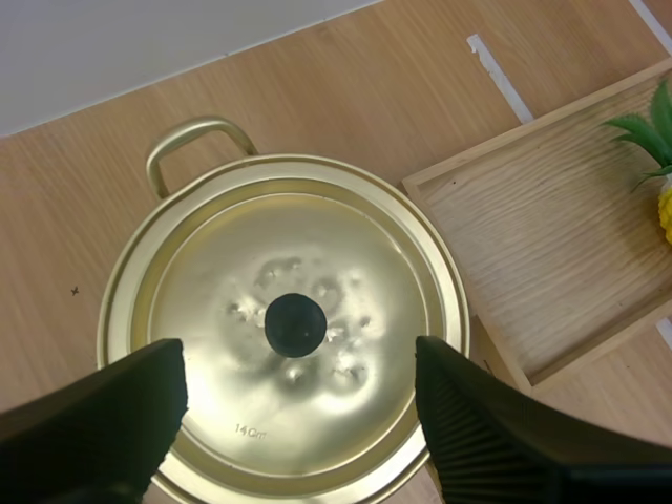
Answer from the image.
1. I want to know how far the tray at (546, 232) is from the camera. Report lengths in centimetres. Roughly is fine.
29 cm.
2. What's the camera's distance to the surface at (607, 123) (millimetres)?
282 mm.
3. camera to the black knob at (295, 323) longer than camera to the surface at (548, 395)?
No.
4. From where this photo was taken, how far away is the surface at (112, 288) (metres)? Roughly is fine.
0.18 m.
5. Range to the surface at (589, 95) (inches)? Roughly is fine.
12 in.
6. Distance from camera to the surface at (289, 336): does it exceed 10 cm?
Yes.
